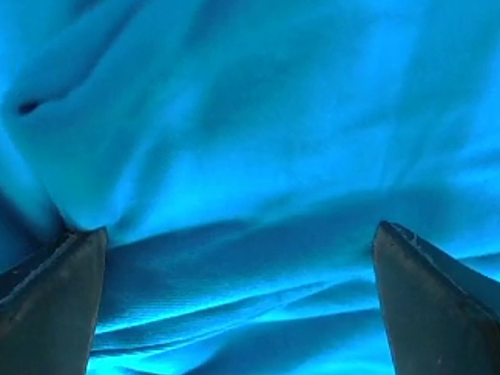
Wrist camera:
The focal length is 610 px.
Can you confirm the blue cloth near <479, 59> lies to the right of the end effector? Yes.
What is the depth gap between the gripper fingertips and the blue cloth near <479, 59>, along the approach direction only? 1.3 cm.
